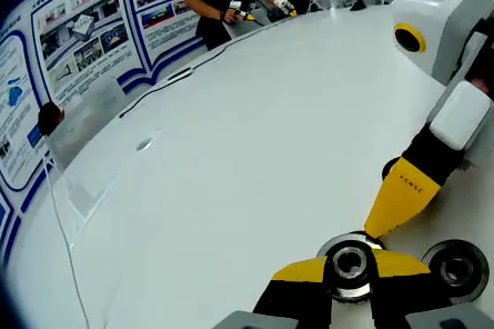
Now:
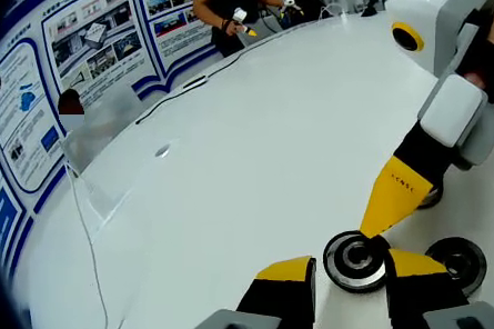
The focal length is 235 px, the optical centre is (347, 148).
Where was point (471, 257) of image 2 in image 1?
[473, 261]
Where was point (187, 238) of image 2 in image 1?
[170, 239]
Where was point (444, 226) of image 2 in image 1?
[443, 226]
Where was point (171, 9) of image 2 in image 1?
[159, 1]
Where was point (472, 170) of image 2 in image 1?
[470, 170]
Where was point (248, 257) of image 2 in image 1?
[235, 260]
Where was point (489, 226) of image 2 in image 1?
[488, 227]
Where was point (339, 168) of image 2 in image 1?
[330, 165]
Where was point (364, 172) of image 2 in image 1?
[357, 170]
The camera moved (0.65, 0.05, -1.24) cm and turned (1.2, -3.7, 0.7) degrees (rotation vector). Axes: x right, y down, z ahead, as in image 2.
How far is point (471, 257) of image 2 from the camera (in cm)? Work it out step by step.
In image 1: (473, 261)
Lens distortion: too large to triangulate
Depth ≈ 11.7 cm
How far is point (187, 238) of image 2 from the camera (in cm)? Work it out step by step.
In image 1: (170, 239)
Lens distortion: too large to triangulate
Depth ≈ 18.8 cm
